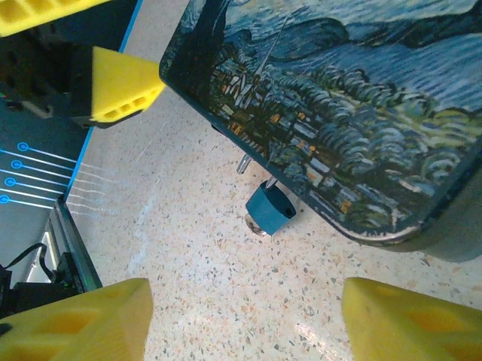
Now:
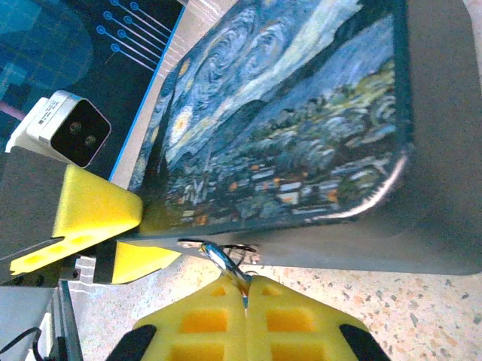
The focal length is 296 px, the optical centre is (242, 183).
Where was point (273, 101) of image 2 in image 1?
moved
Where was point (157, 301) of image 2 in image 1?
[179, 216]
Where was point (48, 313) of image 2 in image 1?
[48, 233]
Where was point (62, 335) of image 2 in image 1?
[68, 251]
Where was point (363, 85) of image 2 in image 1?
moved
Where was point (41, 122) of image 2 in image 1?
out of view
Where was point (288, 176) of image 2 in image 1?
moved
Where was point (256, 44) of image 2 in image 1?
out of view
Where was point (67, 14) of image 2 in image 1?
out of view
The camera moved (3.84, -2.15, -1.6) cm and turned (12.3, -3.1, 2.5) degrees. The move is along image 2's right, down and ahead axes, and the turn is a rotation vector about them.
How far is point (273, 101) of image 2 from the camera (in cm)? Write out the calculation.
Match in image 1: it moved, so can't triangulate
Depth by eye ≈ 9.4 cm
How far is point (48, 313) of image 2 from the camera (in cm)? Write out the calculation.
Match in image 1: (48, 233)
Lens distortion: small
Without the rotation = (48, 233) rotated by (-12.3, 3.1, -2.5) degrees = (62, 308)
Parallax in x = 62 - 48 = 14 px
Pixels from centre = 62 - 242 = -180 px
Depth = (focal length · move right - pixels from centre · move ahead) / parallax = (296 · 3.84 - (-180) · (-1.6)) / 14 = (1136.64 - 288) / 14 = 848.64 / 14 = 60.6 cm
